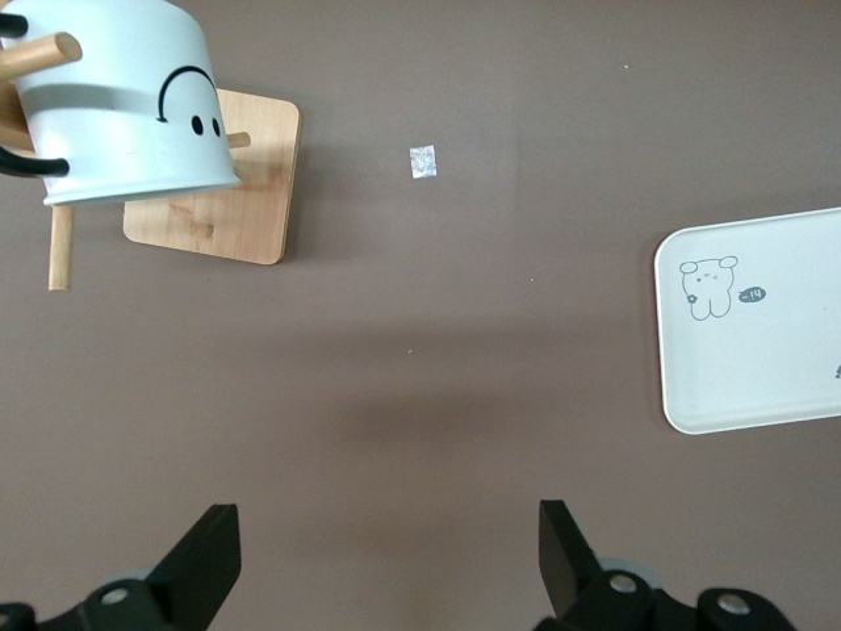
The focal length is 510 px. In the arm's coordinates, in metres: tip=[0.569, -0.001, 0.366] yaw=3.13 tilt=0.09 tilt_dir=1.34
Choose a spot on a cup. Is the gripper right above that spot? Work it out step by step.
Cup: at (126, 125)
Where the gripper would land: (422, 316)
Error right in the image ≈ -0.123 m
Error up in the image ≈ 0.139 m
Image right, in the arm's axes = (cos(yaw), sin(yaw)) = (cos(3.13), sin(3.13)) = (-1.000, 0.012)
Image up, in the arm's axes = (-sin(yaw), cos(yaw)) = (-0.012, -1.000)
Move = error right × image right + error up × image up = -0.123 × (-1.000, 0.012) + 0.139 × (-0.012, -1.000) = (0.121, -0.140) m
New position = tip + move = (0.569, -0.001) + (0.121, -0.140) = (0.690, -0.141) m
Distance to move = √(0.121² + (-0.140)²) = 0.185 m
Lined up (within 0.02 m)? 0.185 ≥ 0.02, so no
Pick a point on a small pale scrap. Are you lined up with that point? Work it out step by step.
Small pale scrap: at (422, 157)
Where the gripper would land: (422, 316)
Error right in the image ≈ 0.004 m
Error up in the image ≈ 0.160 m
Image right, in the arm's axes = (cos(yaw), sin(yaw)) = (cos(3.13), sin(3.13)) = (-1.000, 0.012)
Image up, in the arm's axes = (-sin(yaw), cos(yaw)) = (-0.012, -1.000)
Move = error right × image right + error up × image up = 0.004 × (-1.000, 0.012) + 0.160 × (-0.012, -1.000) = (-0.006, -0.160) m
New position = tip + move = (0.569, -0.001) + (-0.006, -0.160) = (0.563, -0.161) m
Distance to move = √((-0.006)² + (-0.160)²) = 0.160 m
Lined up (within 0.02 m)? 0.160 ≥ 0.02, so no
